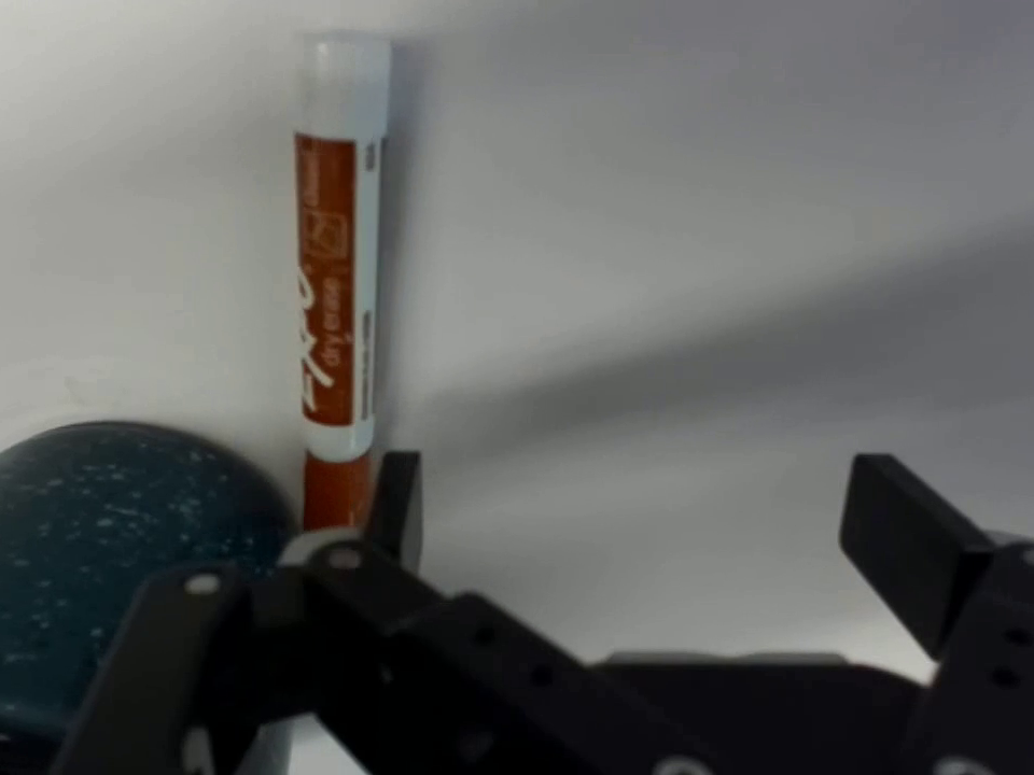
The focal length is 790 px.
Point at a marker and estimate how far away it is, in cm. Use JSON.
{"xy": [344, 57], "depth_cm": 15.6}
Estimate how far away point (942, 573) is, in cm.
12.7
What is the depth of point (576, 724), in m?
0.075
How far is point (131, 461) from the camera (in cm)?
18.4
